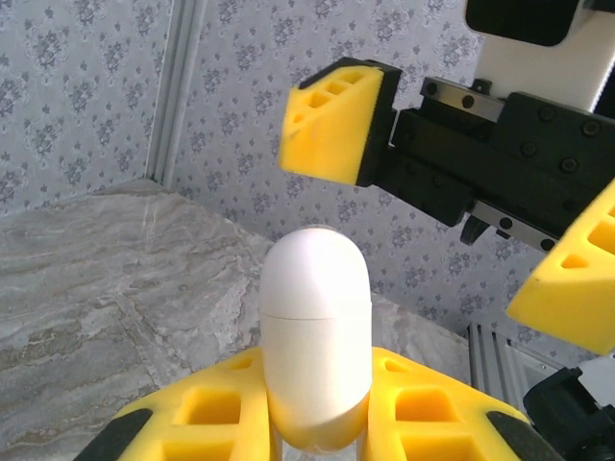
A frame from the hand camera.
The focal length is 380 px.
Is it pixel 494,181 or pixel 302,70 that's closer to the camera? Tell me briefly. Answer: Closer: pixel 494,181
How far does the camera sit from pixel 329,14? In centimetres, please. Tell me briefly. Answer: Depth: 64.0 cm.
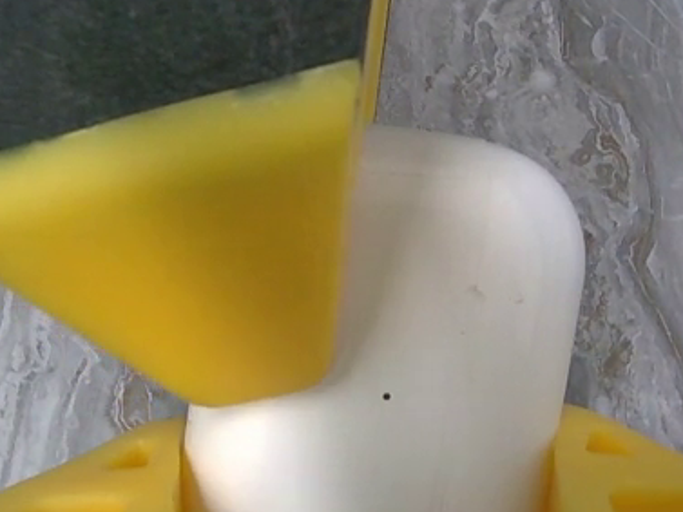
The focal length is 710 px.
Is it pixel 649,292 or pixel 519,453 that's closer to the camera? Tell me briefly. Answer: Closer: pixel 519,453
How far does the camera sit from pixel 310,274? In centimetres, please. Tell me briefly. Answer: Depth: 6.2 cm.
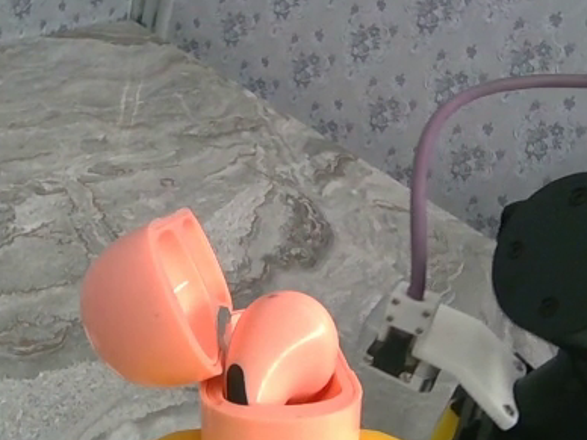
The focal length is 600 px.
Is it pixel 145,168 or pixel 251,123 that's closer to the camera? Tell me briefly. Answer: Closer: pixel 145,168
How far does the camera sit from pixel 372,53? In centimetres, please. Tell me briefly. Answer: Depth: 71.7 cm.
